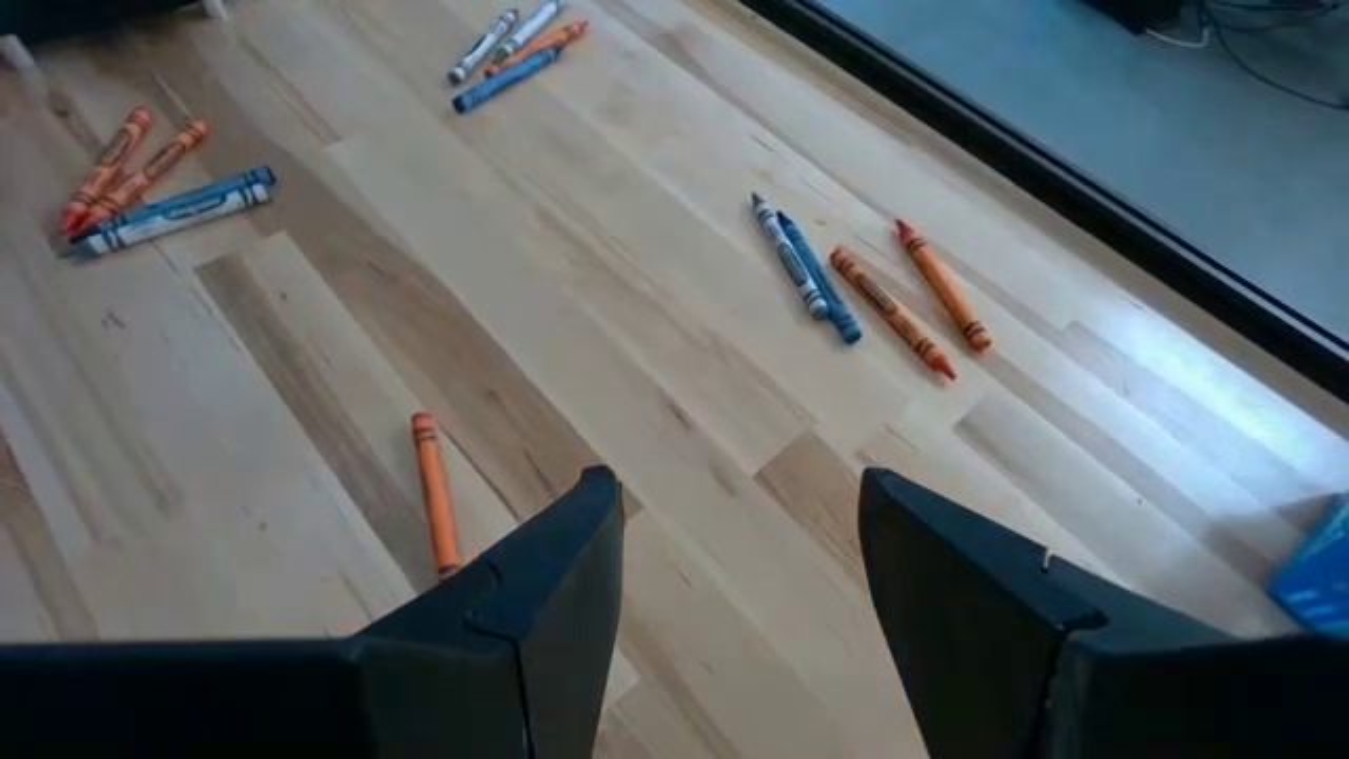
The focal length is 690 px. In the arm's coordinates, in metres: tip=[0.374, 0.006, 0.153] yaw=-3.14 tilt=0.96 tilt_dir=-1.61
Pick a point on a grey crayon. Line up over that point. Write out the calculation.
Grey crayon: pixel (766, 211)
Going straight down, the gripper lands at: (688, 688)
Error right in the picture ≈ 0.041 m
Error up in the picture ≈ 0.245 m
Picture right, in the arm's axes = (cos(yaw), sin(yaw)) = (cos(-3.14), sin(-3.14)) = (-1.000, -0.002)
Picture up, in the arm's axes = (-sin(yaw), cos(yaw)) = (0.002, -1.000)
Move = error right × picture right + error up × picture up = 0.041 × (-1.000, -0.002) + 0.245 × (0.002, -1.000) = (-0.041, -0.245) m
Goal = tip + move = (0.374, 0.006) + (-0.041, -0.245) = (0.333, -0.239) m
Distance to move = √((-0.041)² + (-0.245)²) = 0.248 m
Lined up to begin with (within 0.02 m)? 0.248 ≥ 0.02, so no
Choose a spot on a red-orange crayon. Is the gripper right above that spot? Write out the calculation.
Red-orange crayon: pixel (888, 306)
Going straight down, the gripper lands at: (688, 688)
Error right in the picture ≈ 0.101 m
Error up in the picture ≈ 0.181 m
Picture right, in the arm's axes = (cos(yaw), sin(yaw)) = (cos(-3.14), sin(-3.14)) = (-1.000, -0.002)
Picture up, in the arm's axes = (-sin(yaw), cos(yaw)) = (0.002, -1.000)
Move = error right × picture right + error up × picture up = 0.101 × (-1.000, -0.002) + 0.181 × (0.002, -1.000) = (-0.101, -0.181) m
Goal = tip + move = (0.374, 0.006) + (-0.101, -0.181) = (0.273, -0.175) m
Distance to move = √((-0.101)² + (-0.181)²) = 0.207 m
Lined up (within 0.02 m)? 0.207 ≥ 0.02, so no
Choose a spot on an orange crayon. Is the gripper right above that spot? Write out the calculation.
Orange crayon: pixel (424, 422)
Going straight down, the gripper lands at: (688, 688)
Error right in the picture ≈ -0.112 m
Error up in the picture ≈ 0.098 m
Picture right, in the arm's axes = (cos(yaw), sin(yaw)) = (cos(-3.14), sin(-3.14)) = (-1.000, -0.002)
Picture up, in the arm's axes = (-sin(yaw), cos(yaw)) = (0.002, -1.000)
Move = error right × picture right + error up × picture up = -0.112 × (-1.000, -0.002) + 0.098 × (0.002, -1.000) = (0.112, -0.098) m
Goal = tip + move = (0.374, 0.006) + (0.112, -0.098) = (0.486, -0.092) m
Distance to move = √(0.112² + (-0.098)²) = 0.149 m
Lined up (within 0.02 m)? 0.149 ≥ 0.02, so no
